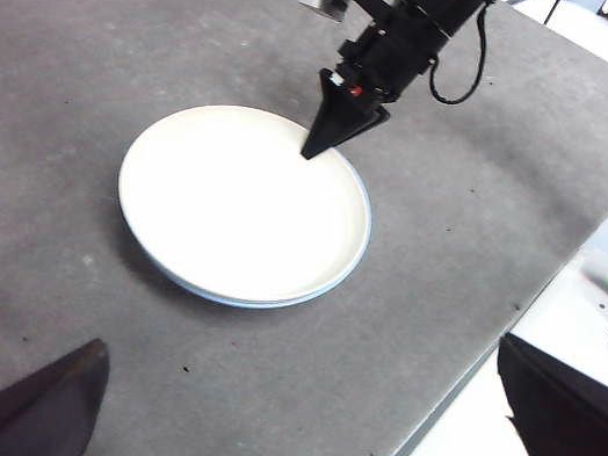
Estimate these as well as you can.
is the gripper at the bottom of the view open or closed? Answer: it's open, with its fingers wide apart.
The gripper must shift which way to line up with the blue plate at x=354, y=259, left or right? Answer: Right.
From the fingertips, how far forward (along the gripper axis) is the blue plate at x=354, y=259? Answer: 12.6 inches.
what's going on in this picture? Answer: a white plate with a blue outer edge sits on a dark grey tabletop, with a black robot arm's tip reaching over its rim and dark gripper fingers at the bottom corners.
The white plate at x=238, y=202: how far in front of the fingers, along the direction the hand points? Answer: 14.3 inches.
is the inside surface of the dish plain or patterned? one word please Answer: plain
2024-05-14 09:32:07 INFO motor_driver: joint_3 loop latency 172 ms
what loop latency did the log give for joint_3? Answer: it was 172 ms.
